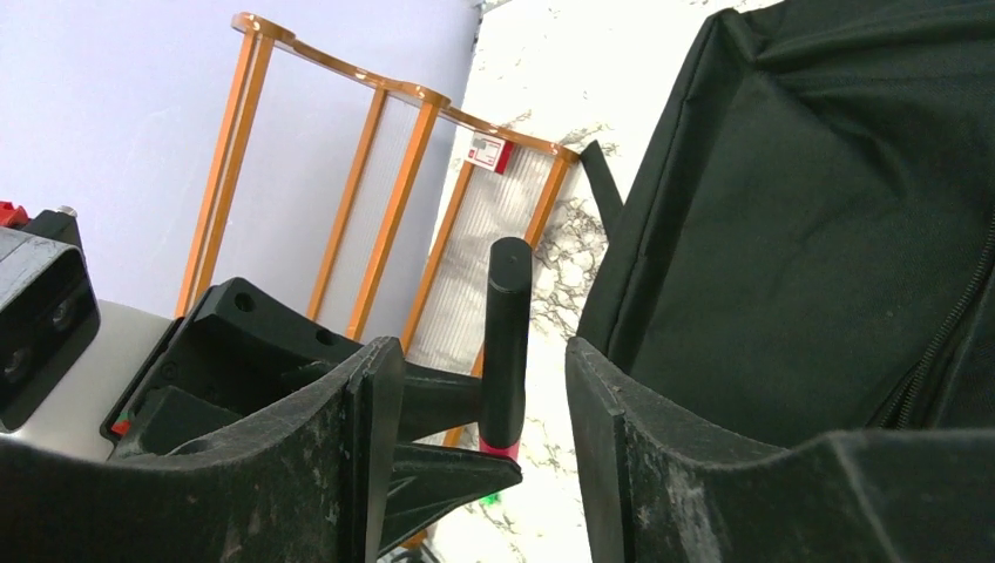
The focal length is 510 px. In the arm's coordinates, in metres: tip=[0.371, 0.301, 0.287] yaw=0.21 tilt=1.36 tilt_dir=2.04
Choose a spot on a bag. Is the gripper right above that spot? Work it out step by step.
Bag: pixel (789, 305)
Where the gripper would land: (509, 353)
Error right in the picture ≈ 0.014 m
Error up in the picture ≈ 0.051 m
Picture right, in the arm's axes = (cos(yaw), sin(yaw)) = (cos(0.21), sin(0.21)) = (0.978, 0.208)
Picture up, in the arm's axes = (-sin(yaw), cos(yaw)) = (-0.208, 0.978)
Move = error right × picture right + error up × picture up = 0.014 × (0.978, 0.208) + 0.051 × (-0.208, 0.978) = (0.003, 0.053) m
New position = tip + move = (0.371, 0.301) + (0.003, 0.053) = (0.374, 0.354) m
Length of the move = √(0.003² + 0.053²) = 0.053 m
Lined up (within 0.02 m)? 0.053 ≥ 0.02, so no
